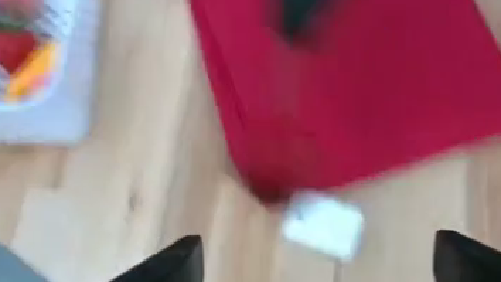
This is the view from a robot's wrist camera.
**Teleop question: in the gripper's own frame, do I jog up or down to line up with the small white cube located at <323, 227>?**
down

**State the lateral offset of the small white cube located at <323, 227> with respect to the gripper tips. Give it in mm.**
right: 23 millimetres

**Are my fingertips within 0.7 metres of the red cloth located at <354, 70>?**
yes

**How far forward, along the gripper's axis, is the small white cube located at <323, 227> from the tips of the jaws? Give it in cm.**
~19.3 centimetres

